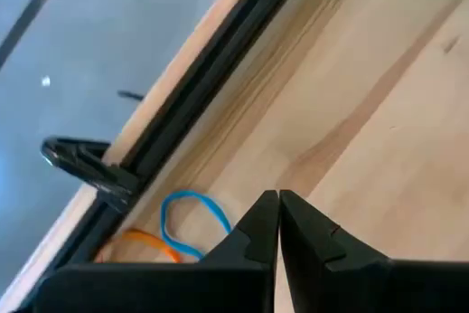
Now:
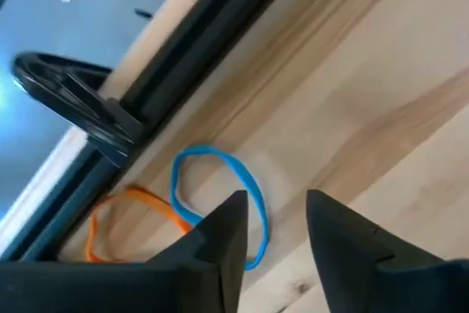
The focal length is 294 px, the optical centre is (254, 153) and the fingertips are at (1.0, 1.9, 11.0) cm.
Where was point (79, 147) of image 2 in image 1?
[90, 200]
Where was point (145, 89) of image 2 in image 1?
[138, 154]
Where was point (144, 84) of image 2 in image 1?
[137, 151]
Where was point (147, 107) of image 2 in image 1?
[140, 166]
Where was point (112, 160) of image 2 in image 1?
[116, 207]
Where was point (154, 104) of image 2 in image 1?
[145, 164]
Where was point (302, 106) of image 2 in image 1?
[250, 153]
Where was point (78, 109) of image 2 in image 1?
[90, 173]
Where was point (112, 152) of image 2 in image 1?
[116, 201]
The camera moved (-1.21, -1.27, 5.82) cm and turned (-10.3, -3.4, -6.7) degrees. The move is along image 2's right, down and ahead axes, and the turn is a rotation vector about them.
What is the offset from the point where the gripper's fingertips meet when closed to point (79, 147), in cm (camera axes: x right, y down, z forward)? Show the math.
In image 1: (90, 200)
Lens distortion: small
With the camera's turn undone = (90, 200) rotated by (10.3, 3.4, 6.7) degrees = (112, 129)
Parallax in x = 112 − 79 = 33 px
Pixels from centre = 112 − 254 = -142 px
Depth = (focal length × move right − pixels from centre × move ahead) / parallax = (294 × (-1.21) − (-142) × 5.82) / 33 = (-355.74 − (-826.44)) / 33 = 470.7 / 33 = 14.3 cm
Right of the camera = (x − centre x) × depth / focal length = (79 − 254) × 14.3 / 294 = -8.5 cm
Down from the camera = (y − centre y) × depth / focal length = (147 − 153) × 14.3 / 294 = -0.3 cm
From the fingertips = (right, down, depth) − fingertips = (-8.5, -0.3, 14.3) − (1.0, 1.9, 11.0) = (-9.5, -2.2, 3.3) cm
Between the fingers? no
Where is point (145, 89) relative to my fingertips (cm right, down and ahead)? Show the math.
In image 1: (138, 154)
Lens distortion: small
With the camera's turn undone = (138, 154) rotated by (10.3, 3.4, 6.7) degrees = (159, 89)
Parallax in x = 159 − 145 = 14 px
Pixels from centre = 159 − 254 = -95 px
Depth = (focal length × move right − pixels from centre × move ahead) / parallax = (294 × (-1.21) − (-95) × 5.82) / 14 = (-355.74 − (-552.9)) / 14 = 197.16 / 14 = 14.1 cm
Right of the camera = (x − centre x) × depth / focal length = (145 − 254) × 14.1 / 294 = -5.2 cm
Down from the camera = (y − centre y) × depth / focal length = (89 − 153) × 14.1 / 294 = -3.1 cm
From the fingertips = (right, down, depth) − fingertips = (-5.2, -3.1, 14.1) − (1.0, 1.9, 11.0) = (-6.2, -5.0, 3.1) cm
Between the fingers? no
